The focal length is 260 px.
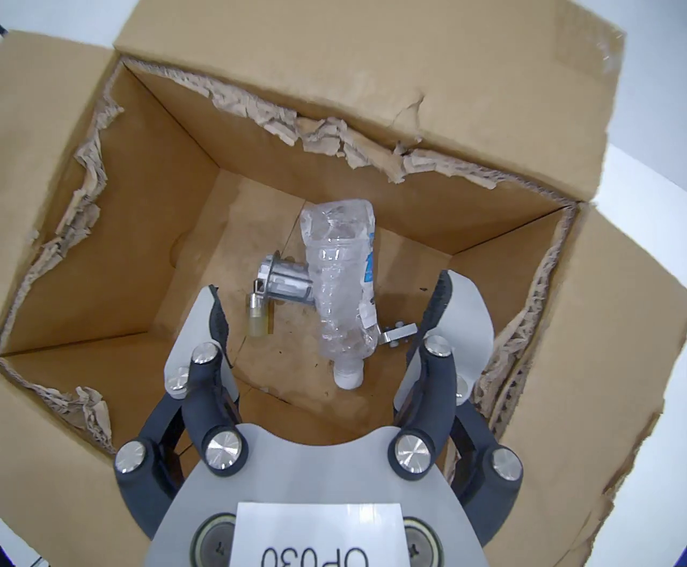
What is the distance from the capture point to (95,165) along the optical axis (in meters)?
0.171

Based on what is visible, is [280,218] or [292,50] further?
[280,218]

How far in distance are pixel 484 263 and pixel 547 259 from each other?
6.2 centimetres

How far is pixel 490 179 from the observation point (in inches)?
5.21

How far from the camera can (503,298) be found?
158mm

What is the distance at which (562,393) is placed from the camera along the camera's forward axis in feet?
0.415

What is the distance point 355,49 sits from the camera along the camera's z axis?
0.136 m

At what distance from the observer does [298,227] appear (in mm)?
288

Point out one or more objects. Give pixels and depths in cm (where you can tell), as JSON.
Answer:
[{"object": "silver metal cylinder", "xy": [282, 280], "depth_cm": 23.7}, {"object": "crumpled clear plastic bottle", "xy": [341, 290]}, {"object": "small metal bracket", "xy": [397, 333], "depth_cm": 25.0}]

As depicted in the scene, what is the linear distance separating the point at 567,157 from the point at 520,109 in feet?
0.114

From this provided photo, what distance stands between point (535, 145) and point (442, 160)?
4.7 centimetres

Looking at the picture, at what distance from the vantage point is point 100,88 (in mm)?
158

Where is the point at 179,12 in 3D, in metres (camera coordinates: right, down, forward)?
(-0.095, -0.168, 0.148)

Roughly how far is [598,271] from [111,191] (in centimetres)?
32.8

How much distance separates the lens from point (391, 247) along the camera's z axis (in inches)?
10.98

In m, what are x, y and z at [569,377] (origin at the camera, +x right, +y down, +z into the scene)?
(0.130, 0.055, 0.127)

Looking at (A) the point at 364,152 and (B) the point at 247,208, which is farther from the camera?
(B) the point at 247,208

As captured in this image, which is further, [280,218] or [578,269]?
[280,218]
